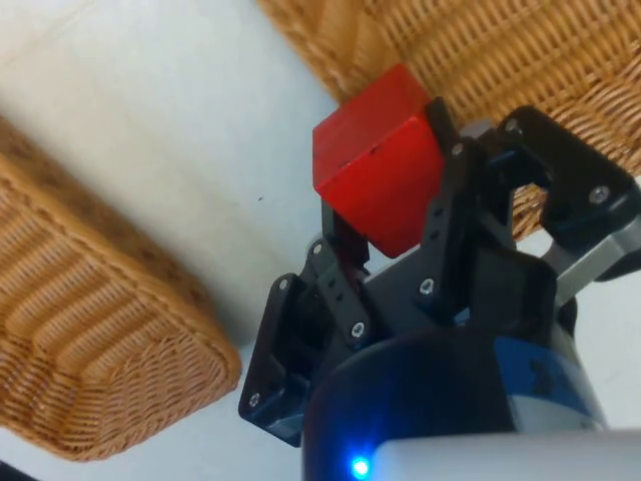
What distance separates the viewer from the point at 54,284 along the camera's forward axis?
0.442m

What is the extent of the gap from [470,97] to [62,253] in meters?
0.288

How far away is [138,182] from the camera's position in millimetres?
398

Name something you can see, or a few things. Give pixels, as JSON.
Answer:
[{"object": "cube", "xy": [377, 165]}]

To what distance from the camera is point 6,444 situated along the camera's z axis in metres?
0.585

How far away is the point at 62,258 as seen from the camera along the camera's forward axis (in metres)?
0.426

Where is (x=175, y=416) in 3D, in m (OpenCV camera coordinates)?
(-0.107, 0.120, 0.445)

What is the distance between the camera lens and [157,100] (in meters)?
0.362

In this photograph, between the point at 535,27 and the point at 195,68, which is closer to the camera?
the point at 535,27

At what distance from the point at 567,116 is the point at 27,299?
38.5cm

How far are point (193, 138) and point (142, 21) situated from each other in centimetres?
7.3

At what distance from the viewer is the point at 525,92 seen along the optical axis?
336 millimetres

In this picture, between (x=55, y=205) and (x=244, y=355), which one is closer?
(x=55, y=205)

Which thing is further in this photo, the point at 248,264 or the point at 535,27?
the point at 248,264

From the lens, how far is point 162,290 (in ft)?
1.229

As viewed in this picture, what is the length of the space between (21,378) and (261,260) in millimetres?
213

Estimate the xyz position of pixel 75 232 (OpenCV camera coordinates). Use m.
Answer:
(-0.139, -0.010, 0.346)

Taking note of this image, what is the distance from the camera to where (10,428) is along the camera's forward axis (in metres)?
0.464
